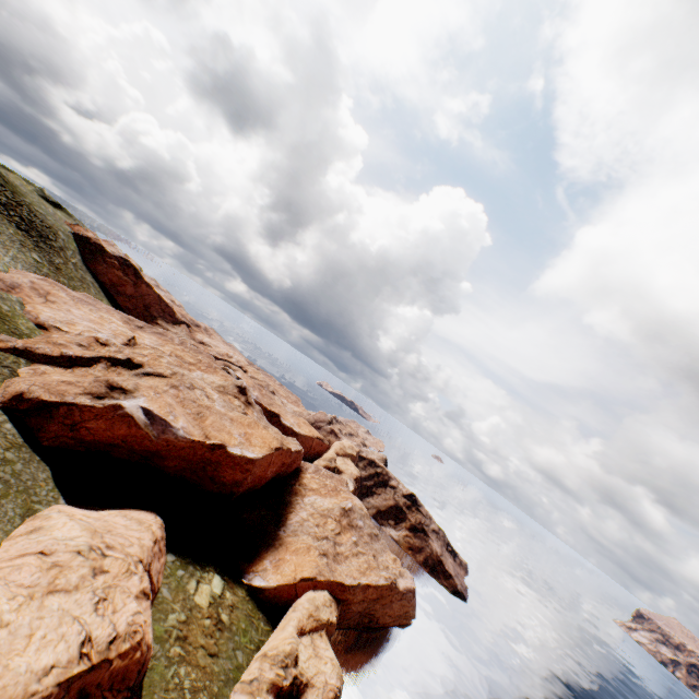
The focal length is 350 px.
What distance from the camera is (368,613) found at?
41750mm

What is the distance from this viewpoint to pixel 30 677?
14438 mm

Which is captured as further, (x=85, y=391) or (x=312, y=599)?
(x=312, y=599)

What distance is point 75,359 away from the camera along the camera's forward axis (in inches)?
1387

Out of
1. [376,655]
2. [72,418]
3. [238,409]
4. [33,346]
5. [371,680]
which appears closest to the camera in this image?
[72,418]

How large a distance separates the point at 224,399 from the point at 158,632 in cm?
3053

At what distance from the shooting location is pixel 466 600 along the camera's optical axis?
230 feet

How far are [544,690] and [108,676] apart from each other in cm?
7323

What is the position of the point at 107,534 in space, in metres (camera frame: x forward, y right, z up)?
(23.09, -15.99, -12.23)

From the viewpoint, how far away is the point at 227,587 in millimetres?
32656

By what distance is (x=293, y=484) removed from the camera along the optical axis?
57844 millimetres

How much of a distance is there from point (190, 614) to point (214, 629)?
251 cm

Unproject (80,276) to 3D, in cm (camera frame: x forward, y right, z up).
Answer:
(5622, -4331, 1168)

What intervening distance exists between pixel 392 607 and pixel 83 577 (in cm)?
3580

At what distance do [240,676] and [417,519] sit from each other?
58.4m

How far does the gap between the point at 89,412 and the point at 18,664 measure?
18.0 meters

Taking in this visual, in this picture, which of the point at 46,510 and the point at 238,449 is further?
the point at 238,449

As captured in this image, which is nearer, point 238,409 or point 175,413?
point 175,413

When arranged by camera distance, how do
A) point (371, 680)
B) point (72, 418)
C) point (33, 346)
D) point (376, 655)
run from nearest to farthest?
point (72, 418)
point (33, 346)
point (371, 680)
point (376, 655)

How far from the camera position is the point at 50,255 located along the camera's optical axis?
5172 centimetres

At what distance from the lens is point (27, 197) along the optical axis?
56.1 metres

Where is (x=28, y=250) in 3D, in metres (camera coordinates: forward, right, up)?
(47.84, -43.88, 13.53)

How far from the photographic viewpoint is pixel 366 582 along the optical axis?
39.9 meters
